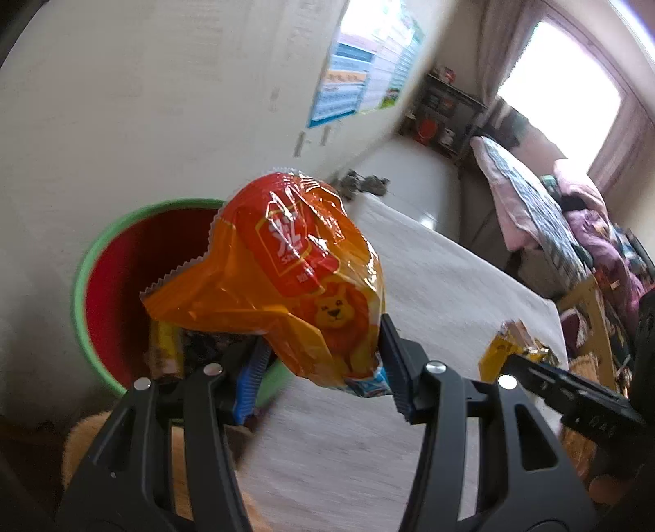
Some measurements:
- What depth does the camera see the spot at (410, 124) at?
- 218.8 centimetres
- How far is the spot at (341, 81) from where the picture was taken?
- 67.2 centimetres
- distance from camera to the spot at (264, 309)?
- 8.7 centimetres
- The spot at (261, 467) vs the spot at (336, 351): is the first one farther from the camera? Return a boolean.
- True
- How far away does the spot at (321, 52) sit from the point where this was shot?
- 48.4 centimetres
